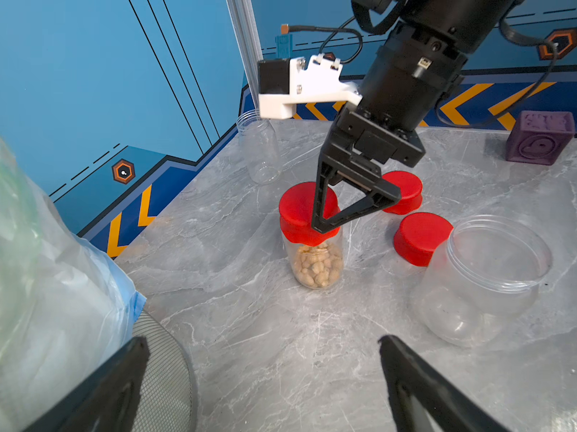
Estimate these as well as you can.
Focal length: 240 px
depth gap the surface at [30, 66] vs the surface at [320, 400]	4 cm
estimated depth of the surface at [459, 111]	56 cm
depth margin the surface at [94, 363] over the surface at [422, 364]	6 cm
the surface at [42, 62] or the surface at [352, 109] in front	the surface at [352, 109]
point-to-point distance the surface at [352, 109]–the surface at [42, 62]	45 cm
